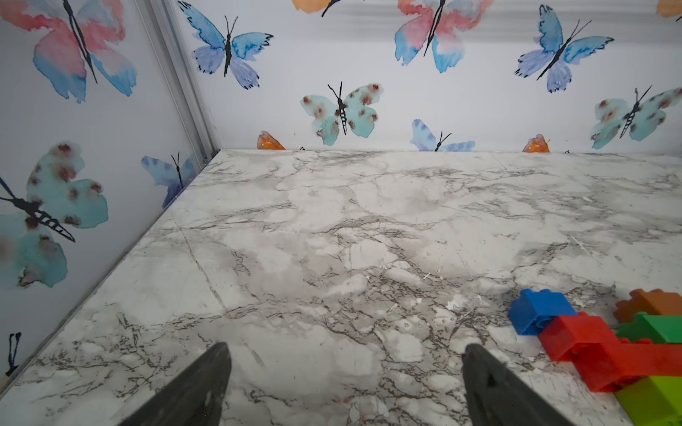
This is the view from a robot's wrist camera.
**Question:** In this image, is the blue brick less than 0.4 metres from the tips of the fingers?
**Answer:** Yes

